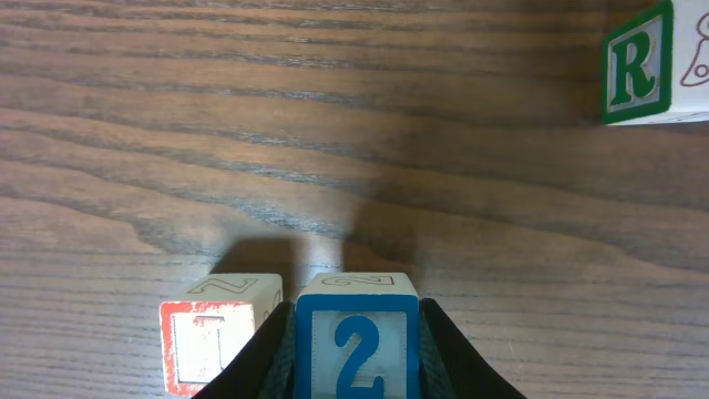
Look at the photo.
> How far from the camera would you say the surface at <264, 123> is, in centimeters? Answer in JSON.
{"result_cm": 13.1}
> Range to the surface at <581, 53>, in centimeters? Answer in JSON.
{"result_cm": 12.0}
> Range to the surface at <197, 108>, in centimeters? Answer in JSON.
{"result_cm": 13.3}
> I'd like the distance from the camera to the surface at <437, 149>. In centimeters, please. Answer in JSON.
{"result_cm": 12.6}
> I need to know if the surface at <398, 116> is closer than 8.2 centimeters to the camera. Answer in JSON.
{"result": false}
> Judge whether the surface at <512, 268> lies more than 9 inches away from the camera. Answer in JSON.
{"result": false}
